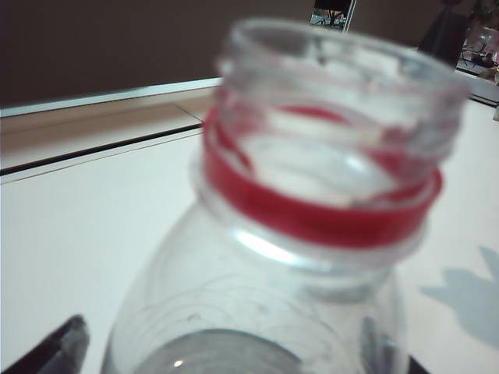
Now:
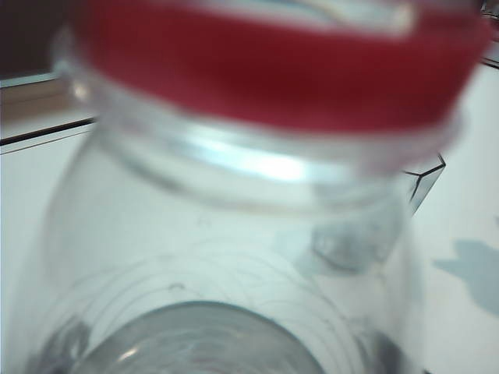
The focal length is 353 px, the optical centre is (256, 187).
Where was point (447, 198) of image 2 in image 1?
[435, 227]
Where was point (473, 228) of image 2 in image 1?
[460, 257]
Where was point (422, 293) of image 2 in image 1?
[413, 318]
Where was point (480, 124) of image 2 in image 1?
[467, 156]
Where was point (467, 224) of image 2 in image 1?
[454, 253]
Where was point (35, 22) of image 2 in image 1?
[50, 52]
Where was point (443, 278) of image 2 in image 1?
[432, 304]
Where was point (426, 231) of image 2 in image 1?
[416, 258]
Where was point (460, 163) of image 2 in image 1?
[448, 193]
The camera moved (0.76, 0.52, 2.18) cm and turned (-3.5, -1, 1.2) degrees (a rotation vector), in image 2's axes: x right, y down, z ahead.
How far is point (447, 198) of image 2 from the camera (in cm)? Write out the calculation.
Match in image 1: (435, 227)
Lens distortion: small
Corrected for the turn = (435, 227) rotated by (3.5, 1, -1.2) degrees = (443, 202)
Parallax in x = 443 - 447 = -4 px, too small to triangulate
Depth by eye ≈ 40.5 cm
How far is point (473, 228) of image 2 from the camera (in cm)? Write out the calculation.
Match in image 1: (460, 257)
Lens distortion: small
Corrected for the turn = (460, 257) rotated by (3.5, 1, -1.2) degrees = (467, 231)
Parallax in x = 467 - 473 = -6 px, too small to triangulate
Depth by eye ≈ 36.6 cm
